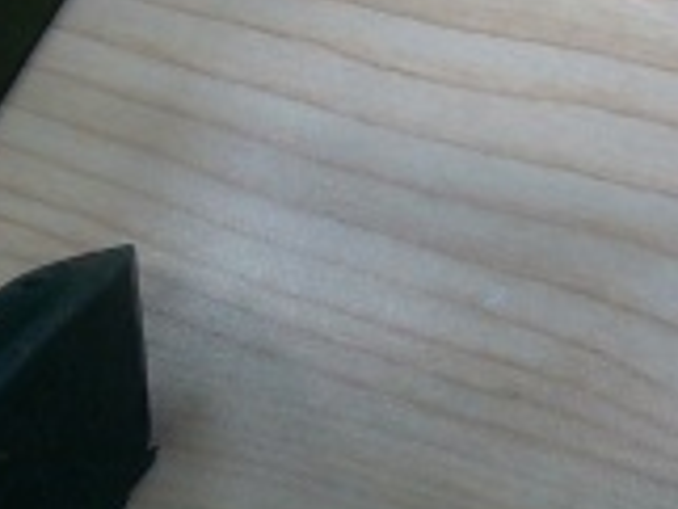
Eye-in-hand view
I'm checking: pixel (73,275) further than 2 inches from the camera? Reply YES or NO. YES.
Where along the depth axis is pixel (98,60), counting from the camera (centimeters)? 12.9 centimeters.
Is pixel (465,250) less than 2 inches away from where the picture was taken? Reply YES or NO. NO.
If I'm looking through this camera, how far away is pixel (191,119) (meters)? 0.123 meters.
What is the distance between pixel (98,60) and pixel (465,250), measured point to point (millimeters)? 58 millimeters.
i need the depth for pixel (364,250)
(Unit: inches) 4.4 inches.
